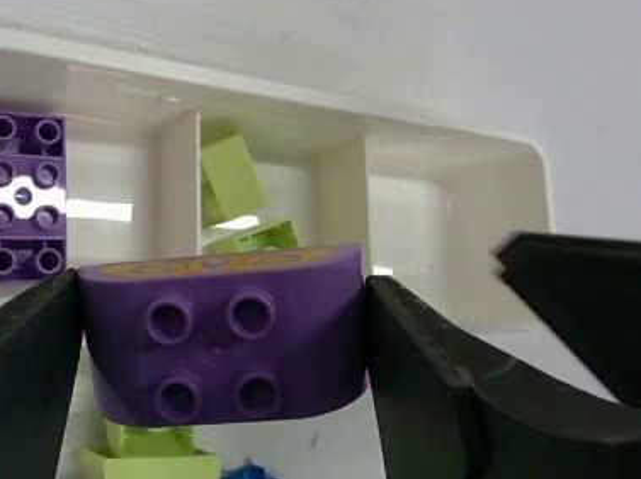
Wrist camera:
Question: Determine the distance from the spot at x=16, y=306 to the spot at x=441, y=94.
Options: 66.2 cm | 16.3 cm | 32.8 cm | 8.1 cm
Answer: 32.8 cm

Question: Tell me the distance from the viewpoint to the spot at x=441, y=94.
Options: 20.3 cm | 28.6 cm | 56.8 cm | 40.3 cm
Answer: 40.3 cm

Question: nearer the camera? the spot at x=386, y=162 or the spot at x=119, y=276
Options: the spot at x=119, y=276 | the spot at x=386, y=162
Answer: the spot at x=119, y=276

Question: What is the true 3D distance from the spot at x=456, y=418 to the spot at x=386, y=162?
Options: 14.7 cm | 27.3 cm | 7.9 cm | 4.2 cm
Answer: 27.3 cm

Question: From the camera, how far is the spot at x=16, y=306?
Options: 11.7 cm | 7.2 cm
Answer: 11.7 cm

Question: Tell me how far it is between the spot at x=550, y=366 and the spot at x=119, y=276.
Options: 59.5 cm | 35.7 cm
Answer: 35.7 cm

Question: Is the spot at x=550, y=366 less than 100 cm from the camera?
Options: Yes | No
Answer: Yes

